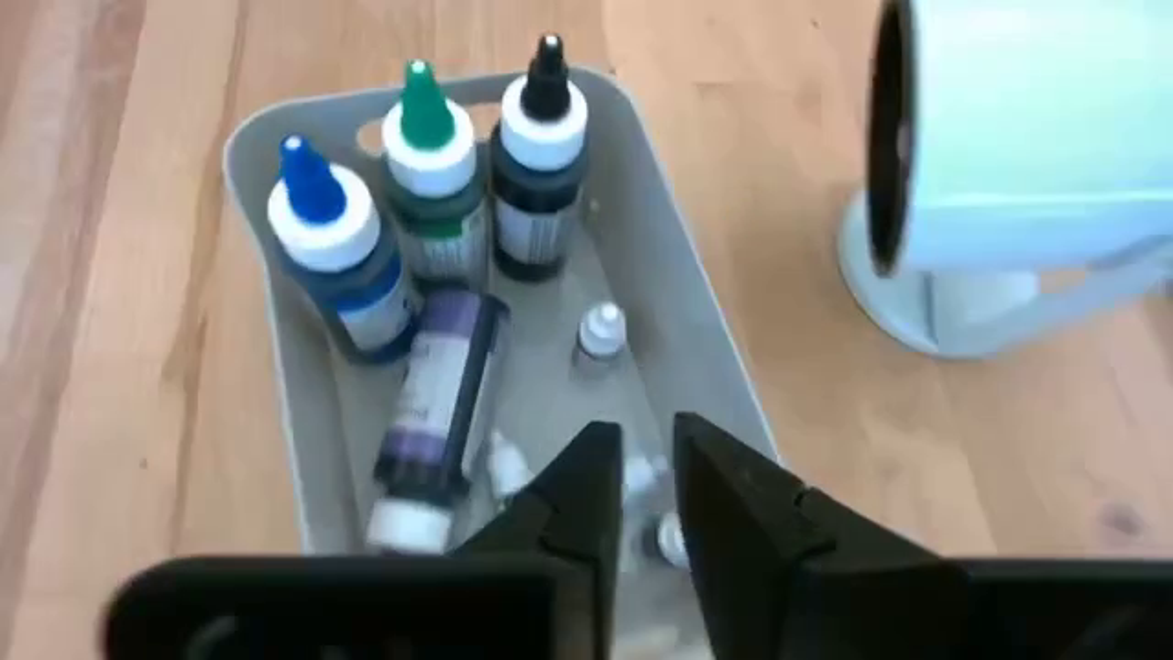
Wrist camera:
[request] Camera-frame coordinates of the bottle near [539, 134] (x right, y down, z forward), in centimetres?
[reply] -1.5, -6.1, 18.3
